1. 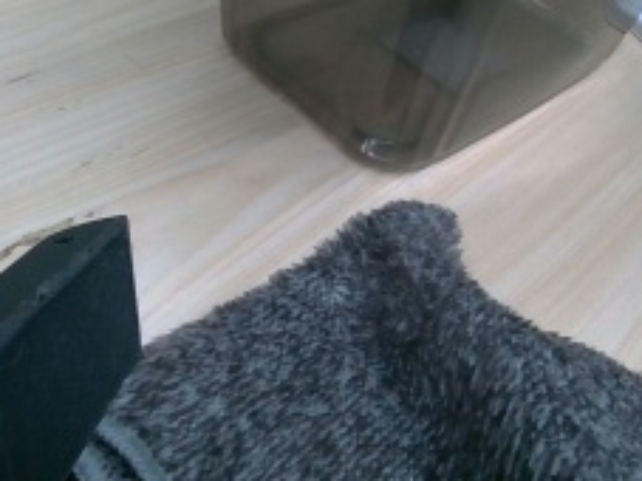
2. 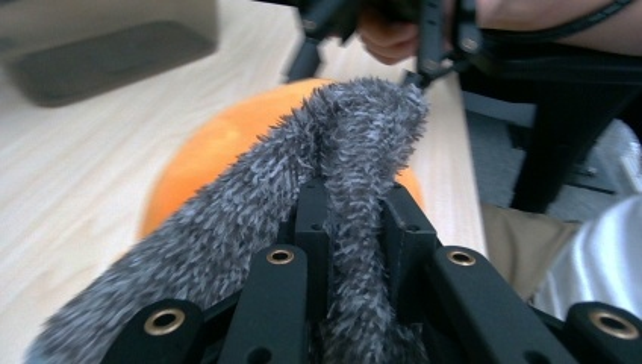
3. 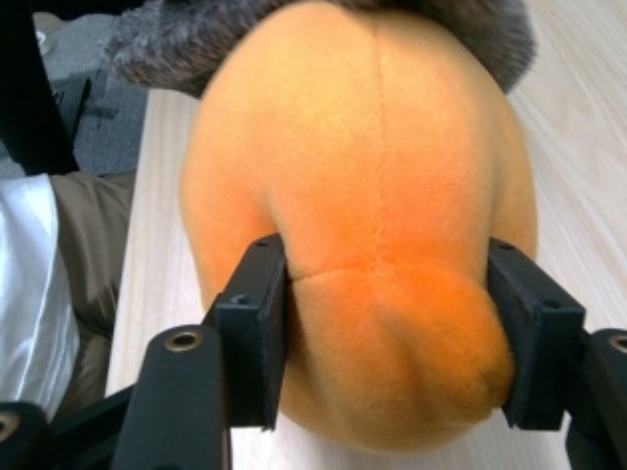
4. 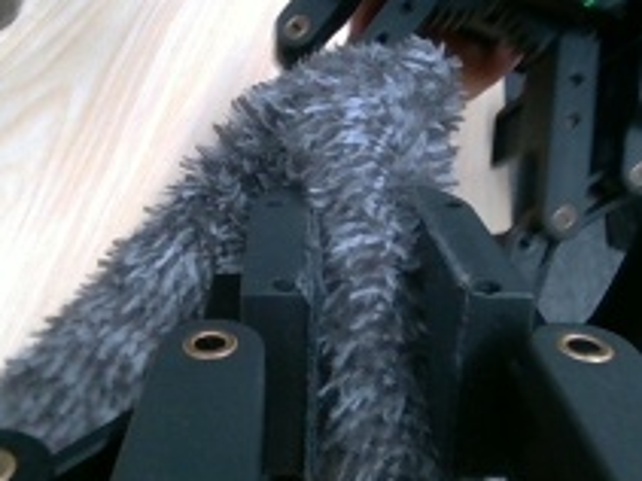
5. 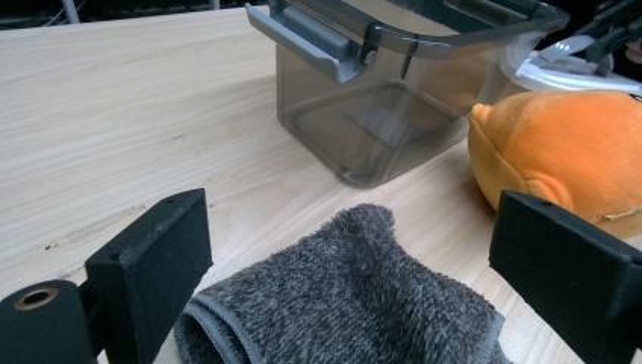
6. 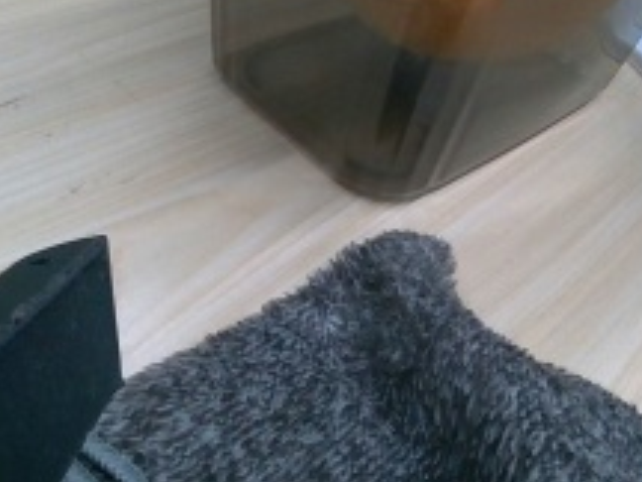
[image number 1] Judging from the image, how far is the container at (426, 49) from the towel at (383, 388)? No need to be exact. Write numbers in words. Twelve centimetres
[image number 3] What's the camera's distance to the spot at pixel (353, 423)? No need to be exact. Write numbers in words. Eight centimetres
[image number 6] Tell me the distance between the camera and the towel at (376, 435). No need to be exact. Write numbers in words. Sixteen centimetres
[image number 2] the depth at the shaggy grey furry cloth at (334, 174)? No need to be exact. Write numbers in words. Nine centimetres
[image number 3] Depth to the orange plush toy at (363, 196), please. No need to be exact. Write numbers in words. Eight centimetres
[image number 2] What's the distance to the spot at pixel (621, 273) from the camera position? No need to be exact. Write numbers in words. Twenty-seven centimetres
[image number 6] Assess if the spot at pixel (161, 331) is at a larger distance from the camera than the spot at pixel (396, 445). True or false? True
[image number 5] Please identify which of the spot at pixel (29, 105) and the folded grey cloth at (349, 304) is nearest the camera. The folded grey cloth at (349, 304)
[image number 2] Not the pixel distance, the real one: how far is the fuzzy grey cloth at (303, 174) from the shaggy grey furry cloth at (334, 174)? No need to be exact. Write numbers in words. One centimetre
